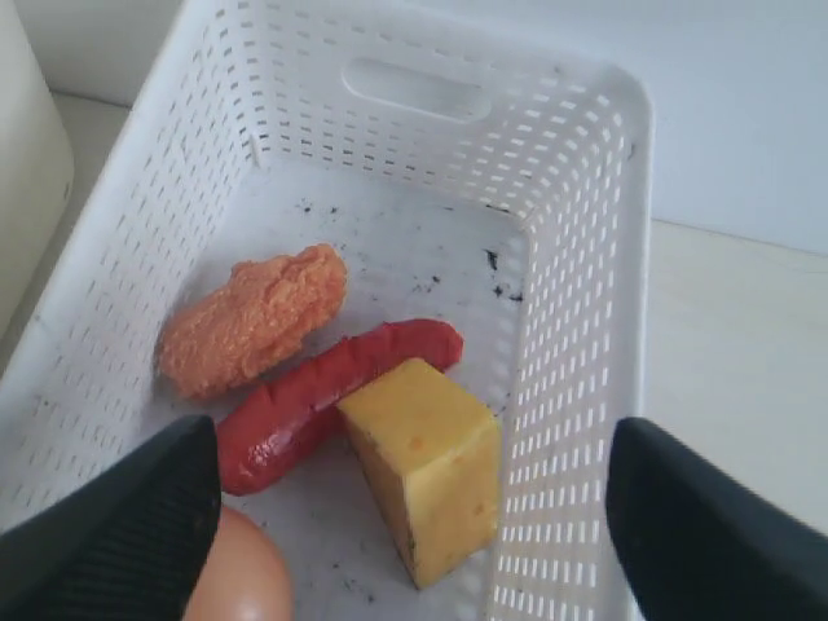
<question>If the robot moves its gripper to the right, does the gripper move away from the egg seen at 239,575? Return JSON.</question>
<answer>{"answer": true}</answer>
<question>To bring the sausage seen at 330,390 into line with the stationary gripper, toward which side of the picture should it be moved? Return JSON.</question>
<answer>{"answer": "right"}</answer>
<question>Based on this camera view, which vertical direction (up or down) moves the gripper away from the egg seen at 239,575? Return JSON.</question>
<answer>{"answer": "up"}</answer>
<question>To be placed on the sausage seen at 330,390, does the egg seen at 239,575 have to go down or up in the frame? Return JSON.</question>
<answer>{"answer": "up"}</answer>
<question>After a forward step of 140 mm, would the gripper's fingertips sit beyond the sausage seen at 330,390? Return JSON.</question>
<answer>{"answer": true}</answer>
